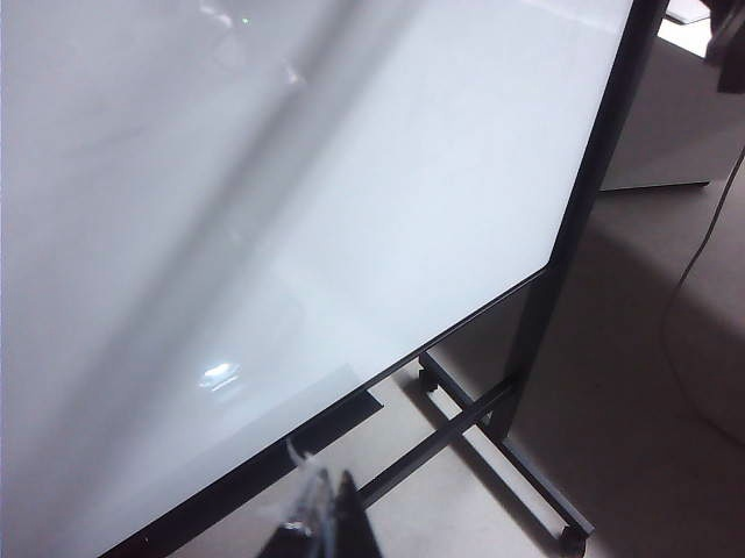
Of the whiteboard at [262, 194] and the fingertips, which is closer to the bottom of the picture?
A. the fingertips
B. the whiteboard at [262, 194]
A. the fingertips
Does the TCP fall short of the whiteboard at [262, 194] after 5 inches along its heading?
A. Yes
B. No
A. Yes
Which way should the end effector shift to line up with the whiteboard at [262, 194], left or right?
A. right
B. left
B. left
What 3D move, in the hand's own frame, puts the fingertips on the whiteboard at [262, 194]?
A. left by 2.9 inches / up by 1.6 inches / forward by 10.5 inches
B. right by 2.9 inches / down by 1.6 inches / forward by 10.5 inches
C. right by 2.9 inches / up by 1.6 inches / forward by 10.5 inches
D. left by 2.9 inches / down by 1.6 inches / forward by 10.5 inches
D. left by 2.9 inches / down by 1.6 inches / forward by 10.5 inches
